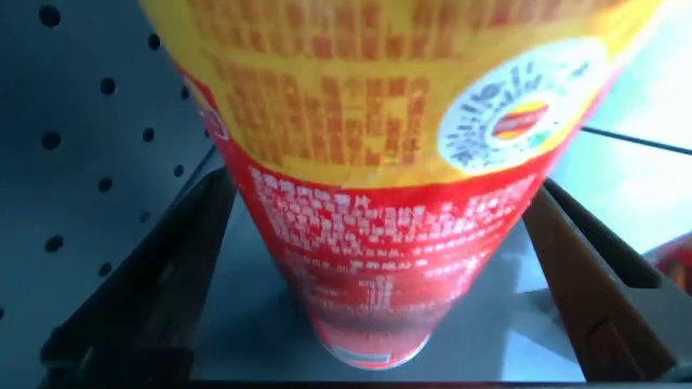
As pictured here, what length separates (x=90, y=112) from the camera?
4.83 inches

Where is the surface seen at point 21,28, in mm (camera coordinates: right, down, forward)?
(-90, -48, 97)

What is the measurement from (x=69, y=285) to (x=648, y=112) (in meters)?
0.373

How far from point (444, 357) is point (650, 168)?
19.6 cm

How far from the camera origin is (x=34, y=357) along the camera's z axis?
0.131 meters

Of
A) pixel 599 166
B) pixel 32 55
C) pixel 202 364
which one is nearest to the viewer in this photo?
pixel 32 55

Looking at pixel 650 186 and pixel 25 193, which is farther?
pixel 650 186

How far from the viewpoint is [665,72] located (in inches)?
11.38

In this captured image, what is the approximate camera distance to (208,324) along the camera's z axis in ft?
0.583

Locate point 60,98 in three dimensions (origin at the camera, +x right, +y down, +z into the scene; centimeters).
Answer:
(-9.2, -3.3, 11.2)

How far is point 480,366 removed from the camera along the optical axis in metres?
0.169

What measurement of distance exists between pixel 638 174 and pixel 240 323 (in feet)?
0.871

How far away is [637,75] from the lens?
0.949 feet

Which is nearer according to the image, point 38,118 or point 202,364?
point 38,118

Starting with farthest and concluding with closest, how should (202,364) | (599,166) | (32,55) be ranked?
(599,166), (202,364), (32,55)

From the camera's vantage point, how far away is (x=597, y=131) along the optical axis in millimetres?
256

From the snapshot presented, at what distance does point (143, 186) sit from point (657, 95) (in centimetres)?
36.1

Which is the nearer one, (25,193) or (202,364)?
(25,193)

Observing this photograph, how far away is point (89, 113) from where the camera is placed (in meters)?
0.122

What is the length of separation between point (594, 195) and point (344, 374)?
0.190m

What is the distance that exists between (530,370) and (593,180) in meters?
0.135

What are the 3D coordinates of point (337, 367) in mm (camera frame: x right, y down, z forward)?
(-4, 78, 167)

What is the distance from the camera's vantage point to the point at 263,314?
179mm
